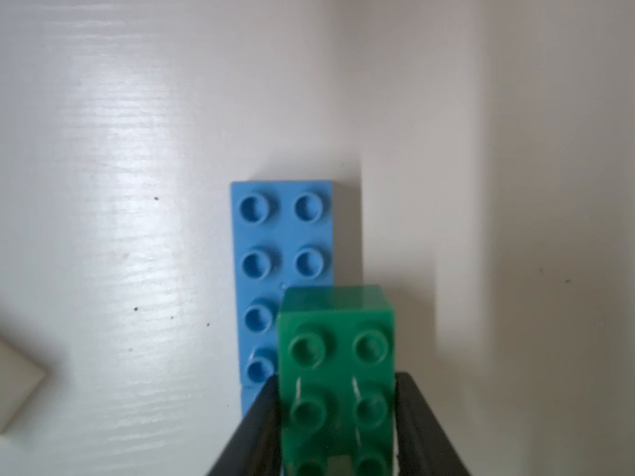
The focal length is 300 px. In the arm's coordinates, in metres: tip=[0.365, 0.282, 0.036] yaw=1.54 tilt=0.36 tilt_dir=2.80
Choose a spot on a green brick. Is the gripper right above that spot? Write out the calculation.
Green brick: at (335, 331)
Spot straight below the gripper: (330, 397)
Error right in the picture: about -0.001 m
Error up in the picture: about 0.026 m
Picture right, in the arm's axes = (cos(yaw), sin(yaw)) = (cos(1.54), sin(1.54)) = (0.031, 1.000)
Picture up, in the arm's axes = (-sin(yaw), cos(yaw)) = (-1.000, 0.031)
Move = error right * picture right + error up * picture up = -0.001 * (0.031, 1.000) + 0.026 * (-1.000, 0.031) = (-0.026, 0.000) m
New position = tip + move = (0.365, 0.282) + (-0.026, 0.000) = (0.339, 0.282) m
Distance to move = sqrt((-0.026)^2 + 0.000^2) = 0.026 m
Lined up (within 0.02 m)? 0.026 >= 0.02, so no
